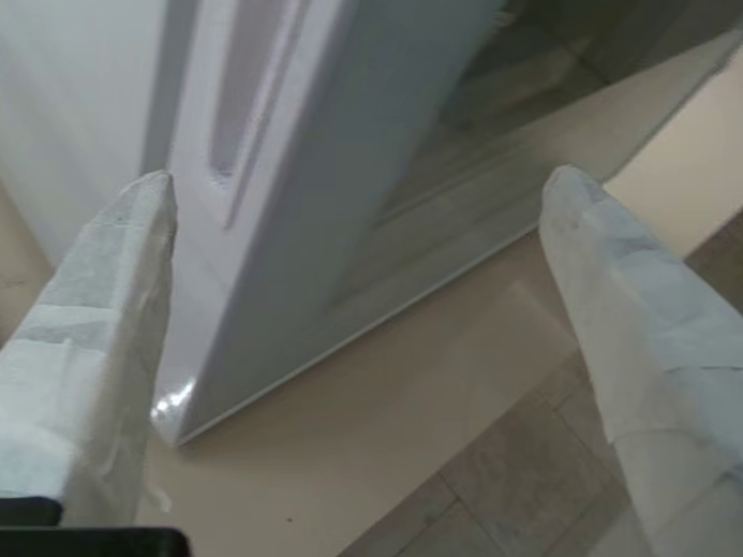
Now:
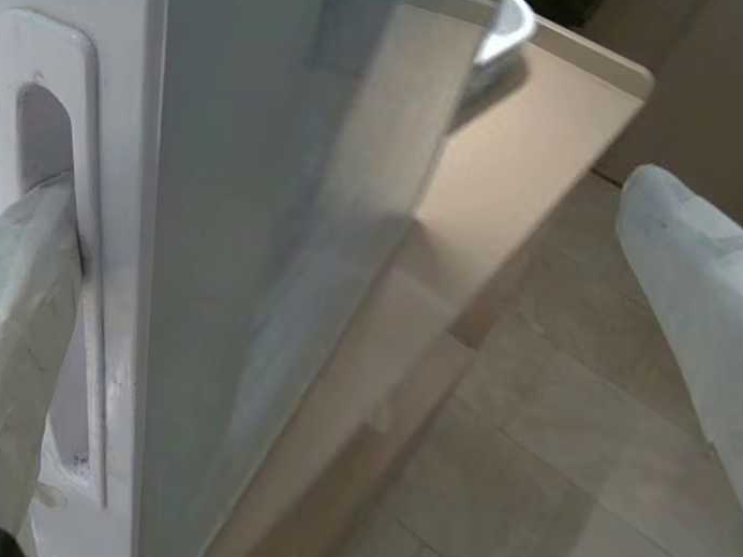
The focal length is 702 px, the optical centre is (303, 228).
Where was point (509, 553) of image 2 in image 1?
[537, 527]
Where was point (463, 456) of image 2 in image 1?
[512, 426]
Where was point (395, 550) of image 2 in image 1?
[428, 495]
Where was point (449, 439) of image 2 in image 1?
[502, 406]
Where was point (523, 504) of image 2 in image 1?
[560, 486]
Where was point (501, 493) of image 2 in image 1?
[541, 469]
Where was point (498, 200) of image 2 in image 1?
[688, 185]
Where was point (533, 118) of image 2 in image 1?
[730, 109]
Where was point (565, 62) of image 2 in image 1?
out of view
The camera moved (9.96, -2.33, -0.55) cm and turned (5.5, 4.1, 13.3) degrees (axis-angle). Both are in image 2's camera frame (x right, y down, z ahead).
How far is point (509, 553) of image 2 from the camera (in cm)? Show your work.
In image 1: (537, 527)
Lens distortion: small
With the camera's turn undone = (537, 527) rotated by (-5.5, -4.1, -13.3) degrees = (562, 542)
Disparity in x = 562 - 509 = 53 px
Pixels from centre = 562 - 303 = 259 px
Depth = (focal length * move right - pixels from centre * move ahead) / disparity = (702 * 9.96 - 259 * (-0.55)) / 53 = (6991.92 - (-142.45)) / 53 = 7134.37 / 53 = 134.6 cm
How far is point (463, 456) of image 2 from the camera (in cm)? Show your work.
In image 1: (512, 426)
Lens distortion: small
With the camera's turn undone = (512, 426) rotated by (-5.5, -4.1, -13.3) degrees = (512, 447)
Disparity in x = 512 - 463 = 49 px
Pixels from centre = 512 - 303 = 209 px
Depth = (focal length * move right - pixels from centre * move ahead) / disparity = (702 * 9.96 - 209 * (-0.55)) / 49 = (6991.92 - (-114.95)) / 49 = 7106.87 / 49 = 145.0 cm
